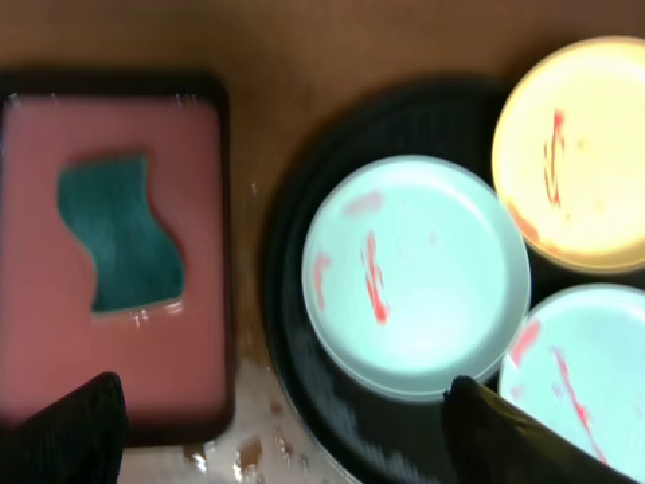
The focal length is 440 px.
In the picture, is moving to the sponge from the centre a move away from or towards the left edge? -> Towards
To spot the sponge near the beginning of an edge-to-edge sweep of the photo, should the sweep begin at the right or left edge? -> Left
